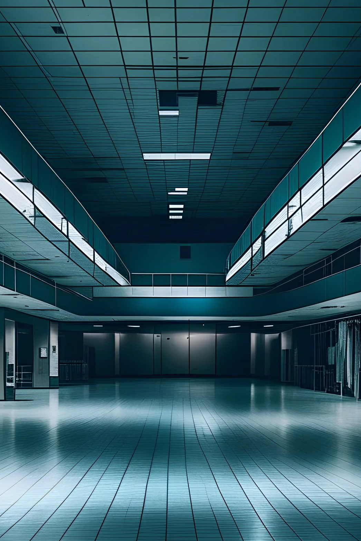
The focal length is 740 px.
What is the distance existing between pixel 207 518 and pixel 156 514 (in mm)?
537

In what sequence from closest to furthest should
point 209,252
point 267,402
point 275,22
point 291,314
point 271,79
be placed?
point 275,22
point 271,79
point 267,402
point 291,314
point 209,252

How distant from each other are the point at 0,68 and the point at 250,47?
3.89 meters

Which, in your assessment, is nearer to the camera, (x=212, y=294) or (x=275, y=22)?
(x=275, y=22)

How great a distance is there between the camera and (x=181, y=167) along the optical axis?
19581mm

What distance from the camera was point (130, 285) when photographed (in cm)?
3594

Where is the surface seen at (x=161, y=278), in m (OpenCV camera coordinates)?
(-0.95, 0.42, 36.43)

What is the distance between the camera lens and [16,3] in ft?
30.4

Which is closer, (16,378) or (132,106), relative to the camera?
(132,106)

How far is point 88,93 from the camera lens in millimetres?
12783

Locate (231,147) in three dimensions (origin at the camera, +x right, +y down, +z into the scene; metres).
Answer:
(1.16, -2.78, 17.08)

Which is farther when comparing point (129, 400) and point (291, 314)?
point (291, 314)

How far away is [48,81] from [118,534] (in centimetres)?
796

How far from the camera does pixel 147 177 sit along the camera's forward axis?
68.9 ft

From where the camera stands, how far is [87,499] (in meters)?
8.13

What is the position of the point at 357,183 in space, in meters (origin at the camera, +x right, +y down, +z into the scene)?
(2.79, -1.37, 11.89)

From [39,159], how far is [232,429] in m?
6.87

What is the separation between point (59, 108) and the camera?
44.9 ft

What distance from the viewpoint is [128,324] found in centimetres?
4466

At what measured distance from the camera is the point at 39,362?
35.1 meters

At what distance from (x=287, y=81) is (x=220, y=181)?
940cm

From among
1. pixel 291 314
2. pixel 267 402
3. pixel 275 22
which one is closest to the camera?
pixel 275 22

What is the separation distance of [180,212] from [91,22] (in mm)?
17902
